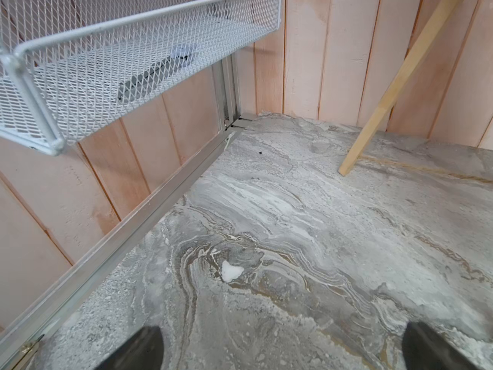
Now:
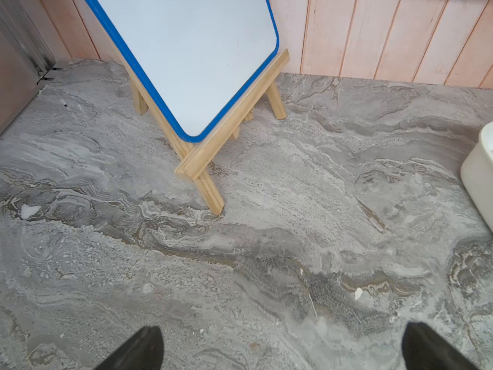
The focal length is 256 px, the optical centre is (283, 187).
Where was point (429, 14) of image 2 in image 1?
out of view
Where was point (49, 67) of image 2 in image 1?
[236, 117]
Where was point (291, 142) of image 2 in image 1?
out of view
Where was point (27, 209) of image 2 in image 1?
[228, 269]
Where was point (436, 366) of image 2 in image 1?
on the gripper
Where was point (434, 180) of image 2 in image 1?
out of view
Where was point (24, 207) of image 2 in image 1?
[225, 264]
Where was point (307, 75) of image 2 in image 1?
out of view
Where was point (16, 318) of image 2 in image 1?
out of view
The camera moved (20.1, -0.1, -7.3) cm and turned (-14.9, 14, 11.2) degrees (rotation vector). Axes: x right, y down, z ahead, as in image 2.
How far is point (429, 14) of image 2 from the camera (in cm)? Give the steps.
Match in image 1: out of view, so can't triangulate
Depth ~ 41.2 cm
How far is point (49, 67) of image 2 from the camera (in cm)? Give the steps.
Match in image 1: (236, 117)
Lens distortion: small, but non-square pixels can throw off triangulation
Depth ~ 47.4 cm
